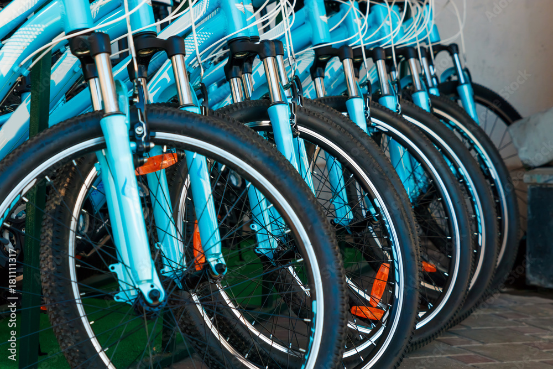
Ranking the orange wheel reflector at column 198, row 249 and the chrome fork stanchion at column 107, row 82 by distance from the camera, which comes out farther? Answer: orange wheel reflector
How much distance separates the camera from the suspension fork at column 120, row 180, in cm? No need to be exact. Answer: 130
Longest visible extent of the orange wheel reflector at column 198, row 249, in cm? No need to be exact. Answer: 10
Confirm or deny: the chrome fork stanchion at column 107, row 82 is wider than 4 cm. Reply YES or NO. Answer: NO.
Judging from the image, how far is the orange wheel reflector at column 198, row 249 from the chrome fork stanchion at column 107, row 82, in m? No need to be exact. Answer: 0.39
